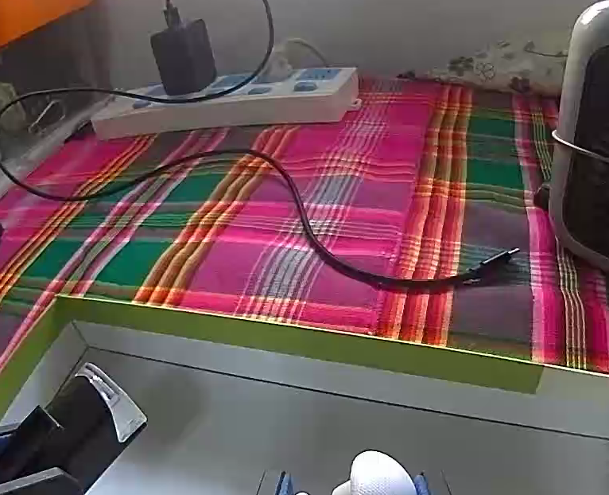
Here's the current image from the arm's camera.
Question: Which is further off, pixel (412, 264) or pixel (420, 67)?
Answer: pixel (420, 67)

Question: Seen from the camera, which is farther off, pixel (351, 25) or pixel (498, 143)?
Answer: pixel (351, 25)

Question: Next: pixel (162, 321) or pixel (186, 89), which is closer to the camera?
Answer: pixel (162, 321)

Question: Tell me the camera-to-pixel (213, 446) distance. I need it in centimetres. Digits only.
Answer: 16.9

